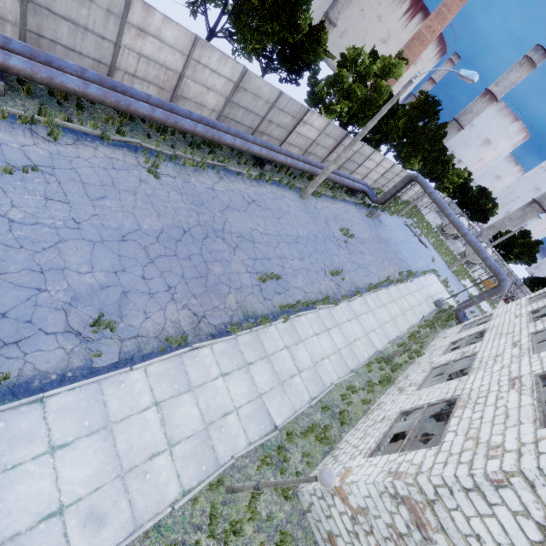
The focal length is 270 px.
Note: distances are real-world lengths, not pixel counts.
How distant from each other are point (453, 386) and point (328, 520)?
568cm

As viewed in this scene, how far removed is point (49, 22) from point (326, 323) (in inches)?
626

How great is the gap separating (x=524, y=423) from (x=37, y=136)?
48.7 ft

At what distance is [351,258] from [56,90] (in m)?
16.8

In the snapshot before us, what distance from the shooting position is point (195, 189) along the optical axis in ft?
40.3

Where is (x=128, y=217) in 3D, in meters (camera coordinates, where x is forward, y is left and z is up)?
(9.20, 4.87, 1.85)

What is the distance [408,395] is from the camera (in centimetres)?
1054

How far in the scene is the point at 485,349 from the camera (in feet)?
36.7

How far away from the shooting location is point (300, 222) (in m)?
16.9

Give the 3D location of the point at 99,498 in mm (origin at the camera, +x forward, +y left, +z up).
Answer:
(5191, 3301, -4291)

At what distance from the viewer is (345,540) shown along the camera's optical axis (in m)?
6.61

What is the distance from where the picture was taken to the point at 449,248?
140 ft

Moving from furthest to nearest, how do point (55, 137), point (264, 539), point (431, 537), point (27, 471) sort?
1. point (55, 137)
2. point (264, 539)
3. point (431, 537)
4. point (27, 471)

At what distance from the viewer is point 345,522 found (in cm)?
657

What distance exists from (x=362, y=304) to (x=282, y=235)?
20.2 ft

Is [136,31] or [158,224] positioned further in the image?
[136,31]

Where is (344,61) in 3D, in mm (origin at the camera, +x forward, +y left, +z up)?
(21391, -5582, 16544)

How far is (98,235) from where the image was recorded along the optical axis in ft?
26.8

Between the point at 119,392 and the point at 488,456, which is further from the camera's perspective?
the point at 119,392

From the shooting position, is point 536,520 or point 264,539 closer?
point 536,520

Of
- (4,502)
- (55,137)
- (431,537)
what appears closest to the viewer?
(4,502)

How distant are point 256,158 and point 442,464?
1730 centimetres

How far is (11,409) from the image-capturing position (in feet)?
16.9
